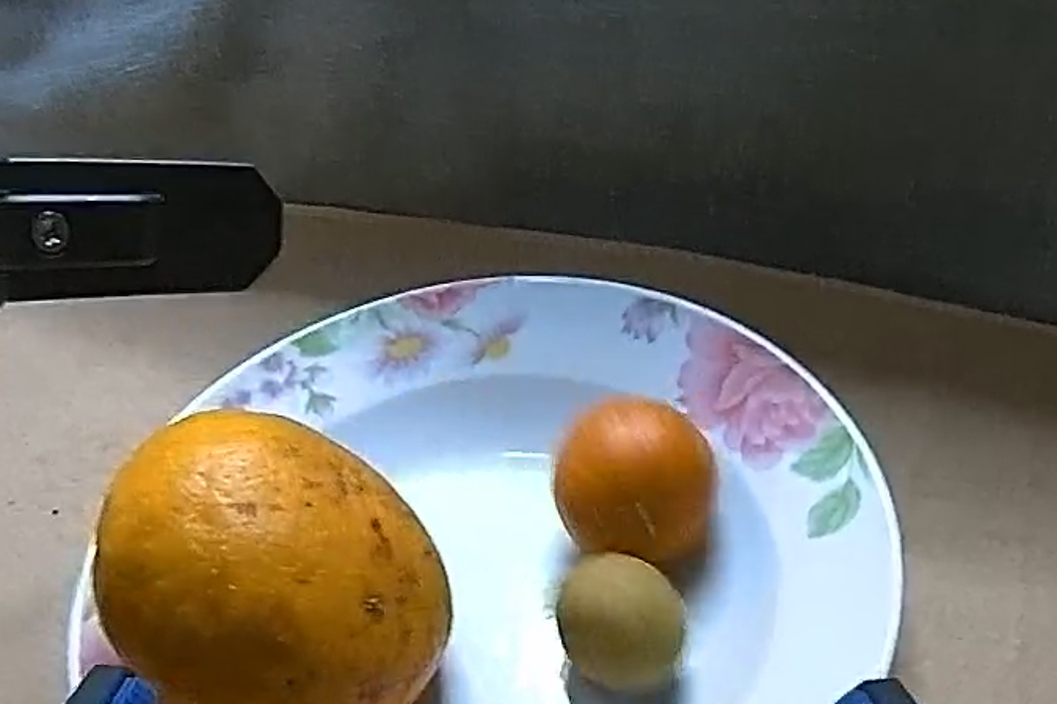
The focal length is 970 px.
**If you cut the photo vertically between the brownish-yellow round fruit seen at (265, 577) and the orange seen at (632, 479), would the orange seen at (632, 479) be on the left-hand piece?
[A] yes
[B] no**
B

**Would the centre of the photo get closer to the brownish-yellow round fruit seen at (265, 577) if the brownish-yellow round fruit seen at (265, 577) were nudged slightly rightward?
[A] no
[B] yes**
B

